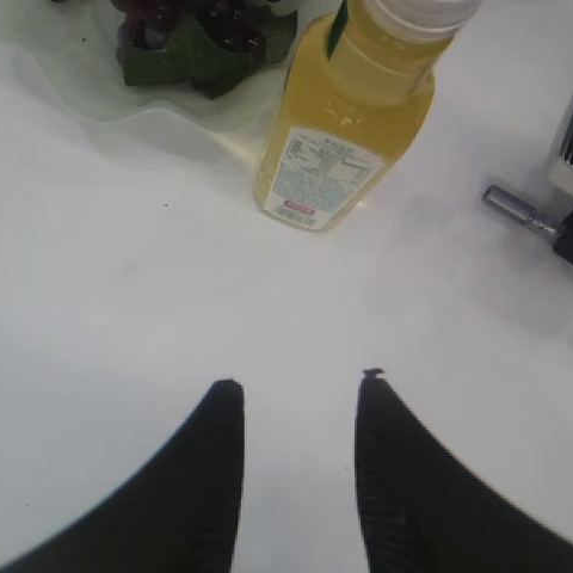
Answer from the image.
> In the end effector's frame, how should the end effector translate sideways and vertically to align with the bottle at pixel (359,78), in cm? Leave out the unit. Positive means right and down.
[2.2, -6.0]
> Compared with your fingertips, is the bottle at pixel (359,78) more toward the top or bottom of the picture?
top
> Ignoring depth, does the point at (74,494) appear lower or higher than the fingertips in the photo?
lower
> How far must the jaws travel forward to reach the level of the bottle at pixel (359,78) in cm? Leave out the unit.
12.2
